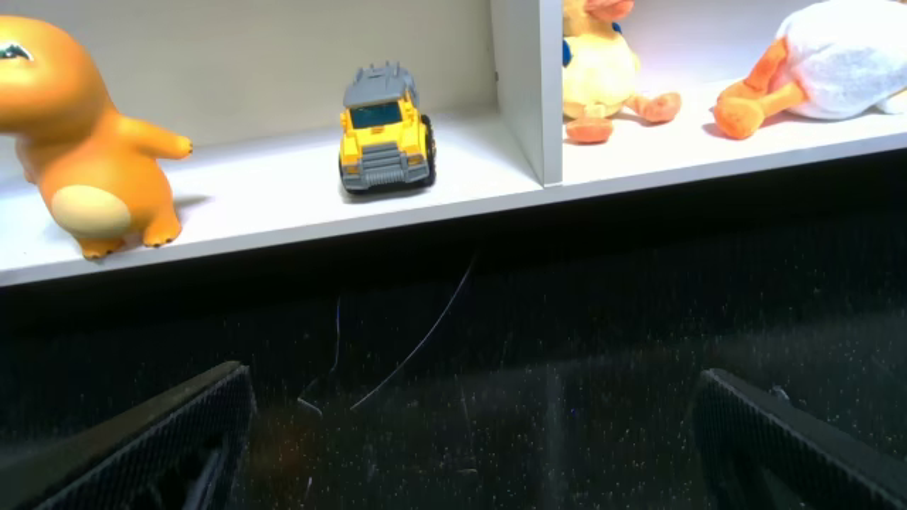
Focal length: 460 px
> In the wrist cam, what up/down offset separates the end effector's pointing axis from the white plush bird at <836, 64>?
Up: 54 mm.
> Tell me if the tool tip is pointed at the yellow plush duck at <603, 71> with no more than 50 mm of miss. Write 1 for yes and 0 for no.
0
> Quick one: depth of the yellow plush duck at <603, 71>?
344 mm.
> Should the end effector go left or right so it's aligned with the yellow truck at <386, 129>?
Left.
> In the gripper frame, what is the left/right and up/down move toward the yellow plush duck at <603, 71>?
Right: 100 mm and up: 45 mm.
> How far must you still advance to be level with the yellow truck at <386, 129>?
227 mm.
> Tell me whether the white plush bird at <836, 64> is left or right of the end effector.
Right.
